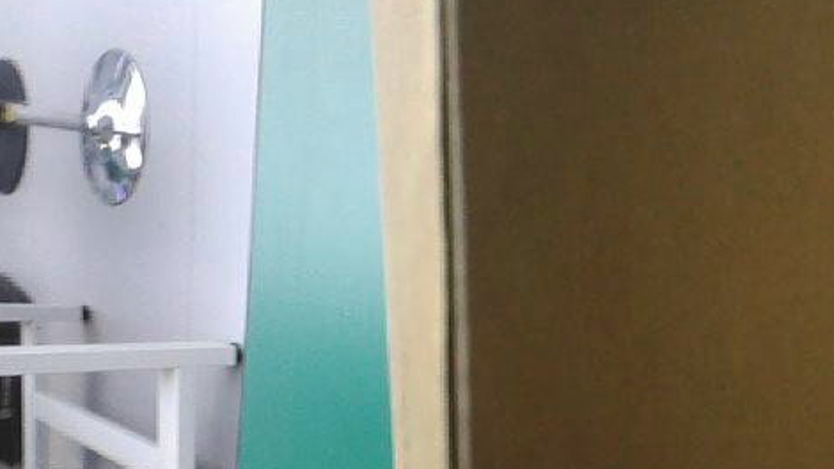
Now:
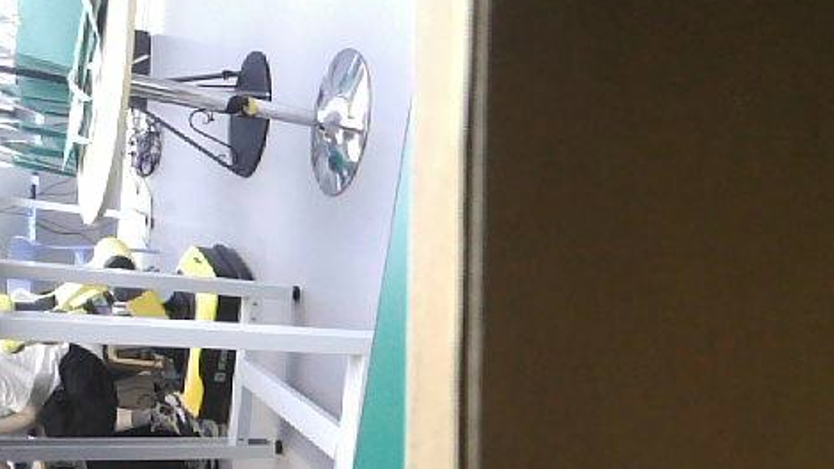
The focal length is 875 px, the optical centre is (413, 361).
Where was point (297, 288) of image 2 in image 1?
[86, 308]
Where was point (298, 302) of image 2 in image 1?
[90, 323]
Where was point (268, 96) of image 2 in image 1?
[25, 104]
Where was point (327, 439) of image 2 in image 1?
[144, 463]
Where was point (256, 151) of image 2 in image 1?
[16, 165]
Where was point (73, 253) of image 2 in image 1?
out of view
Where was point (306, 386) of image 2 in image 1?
[110, 409]
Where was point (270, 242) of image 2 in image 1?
[47, 260]
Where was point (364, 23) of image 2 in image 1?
[128, 20]
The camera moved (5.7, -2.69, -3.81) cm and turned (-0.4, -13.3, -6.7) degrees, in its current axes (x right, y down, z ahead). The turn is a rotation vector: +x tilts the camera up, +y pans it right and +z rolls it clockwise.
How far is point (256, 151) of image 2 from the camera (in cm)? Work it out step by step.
Same point in image 1: (16, 165)
Lens distortion: small
Corrected for the turn = (16, 165) rotated by (0.4, 13.3, 6.7) degrees = (264, 142)
Parallax in y = 142 - 151 = -9 px, too small to triangulate
Depth ≈ 343.3 cm
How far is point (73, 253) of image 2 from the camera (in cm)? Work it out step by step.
Same point in image 1: out of view, so can't triangulate
Depth ≈ 480.6 cm
